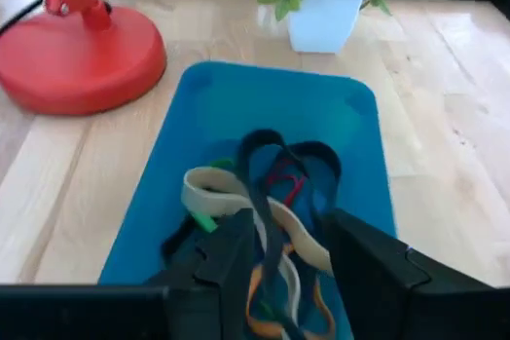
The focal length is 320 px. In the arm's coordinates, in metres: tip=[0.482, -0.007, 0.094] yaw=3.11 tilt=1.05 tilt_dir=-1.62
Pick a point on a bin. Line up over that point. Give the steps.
Bin: at (292, 252)
Spot straight below the gripper: (274, 283)
Error right in the picture ≈ 0.012 m
Error up in the picture ≈ 0.023 m
Picture right, in the arm's axes = (cos(yaw), sin(yaw)) = (cos(3.11), sin(3.11)) = (-1.000, 0.032)
Picture up, in the arm's axes = (-sin(yaw), cos(yaw)) = (-0.032, -1.000)
Move = error right × picture right + error up × picture up = 0.012 × (-1.000, 0.032) + 0.023 × (-0.032, -1.000) = (-0.013, -0.023) m
Target = tip + move = (0.482, -0.007) + (-0.013, -0.023) = (0.469, -0.030) m
Length of the move = √((-0.013)² + (-0.023)²) = 0.026 m
Lined up before the move (within 0.02 m)? 0.026 ≥ 0.02, so no
